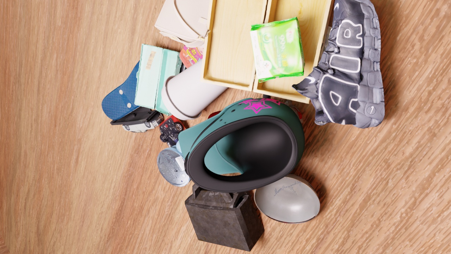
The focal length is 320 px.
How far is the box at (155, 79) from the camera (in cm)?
94.6
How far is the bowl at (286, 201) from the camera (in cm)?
74.5
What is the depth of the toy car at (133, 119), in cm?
105.4
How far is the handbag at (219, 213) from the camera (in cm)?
87.1
